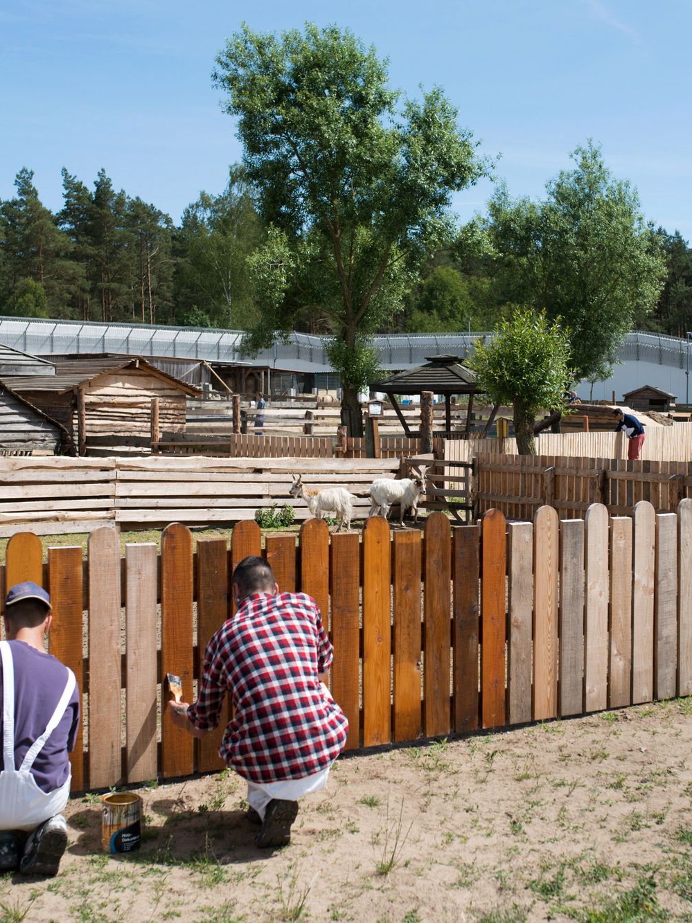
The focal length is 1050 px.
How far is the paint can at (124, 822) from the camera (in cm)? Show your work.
Opposite edges: (122, 792), (122, 852)
True span ≈ 23.2 cm
Apparent span = 852 - 792 = 60 px
Distance = focal length · true span / apparent span = 1050 · 23.2 / 60 = 406.0 cm
